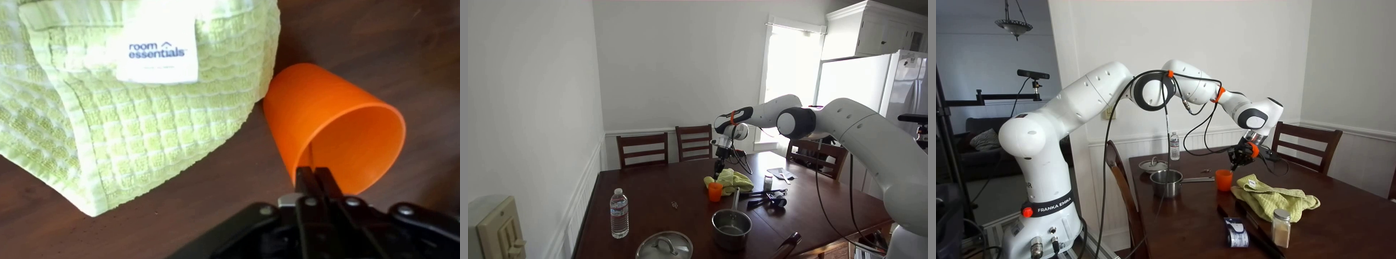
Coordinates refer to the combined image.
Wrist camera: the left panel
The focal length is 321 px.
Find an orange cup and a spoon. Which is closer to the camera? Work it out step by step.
Orange cup: pixel (306, 106), depth ~ 18.6 cm
Spoon: pixel (310, 155), depth ~ 23.2 cm
Compare the depths: 18.6 < 23.2
Closer to the camera: orange cup
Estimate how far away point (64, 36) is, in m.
0.142
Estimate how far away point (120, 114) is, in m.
0.171
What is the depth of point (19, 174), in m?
0.219
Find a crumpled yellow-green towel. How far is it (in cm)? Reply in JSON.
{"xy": [170, 119], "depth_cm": 17.8}
